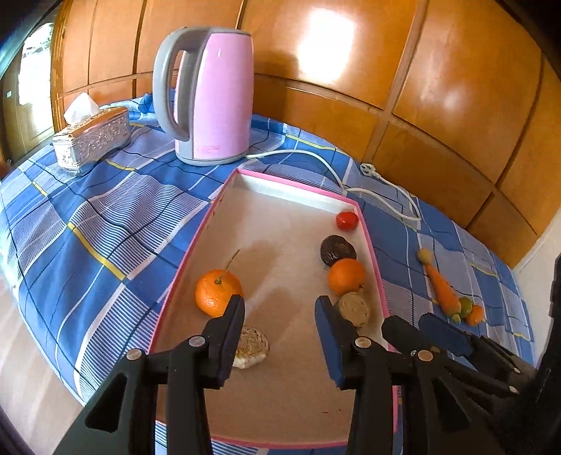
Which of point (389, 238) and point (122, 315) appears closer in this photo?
point (122, 315)

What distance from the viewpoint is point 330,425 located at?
0.12 meters

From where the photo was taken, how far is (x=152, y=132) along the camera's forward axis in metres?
0.40

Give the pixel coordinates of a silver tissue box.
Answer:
[93, 140]

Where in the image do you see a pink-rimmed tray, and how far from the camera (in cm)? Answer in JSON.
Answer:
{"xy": [224, 196], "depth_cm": 25.8}

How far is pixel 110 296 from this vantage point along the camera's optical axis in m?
0.15

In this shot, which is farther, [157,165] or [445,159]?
[445,159]

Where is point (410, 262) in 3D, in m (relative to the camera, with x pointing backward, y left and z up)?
(-0.287, -0.203, -0.028)

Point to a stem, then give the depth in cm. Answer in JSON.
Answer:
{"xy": [218, 280], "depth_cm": 15.6}

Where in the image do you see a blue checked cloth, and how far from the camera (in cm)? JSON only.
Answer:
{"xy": [105, 224], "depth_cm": 20.6}

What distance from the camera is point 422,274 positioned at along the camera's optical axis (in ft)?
0.91

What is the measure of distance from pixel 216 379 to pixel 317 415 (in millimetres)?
120

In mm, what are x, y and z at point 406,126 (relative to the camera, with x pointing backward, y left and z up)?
(-371, -289, 266)

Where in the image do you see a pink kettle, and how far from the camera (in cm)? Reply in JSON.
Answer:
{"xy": [210, 98], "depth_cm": 25.3}

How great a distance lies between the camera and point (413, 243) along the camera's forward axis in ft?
1.04

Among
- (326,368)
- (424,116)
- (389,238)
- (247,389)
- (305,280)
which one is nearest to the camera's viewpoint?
(247,389)

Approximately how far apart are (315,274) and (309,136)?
35.9cm

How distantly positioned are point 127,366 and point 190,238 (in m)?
0.18

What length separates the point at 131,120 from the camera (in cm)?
45.9

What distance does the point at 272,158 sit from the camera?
0.38m

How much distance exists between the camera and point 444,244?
1.137 feet

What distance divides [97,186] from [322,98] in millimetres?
478
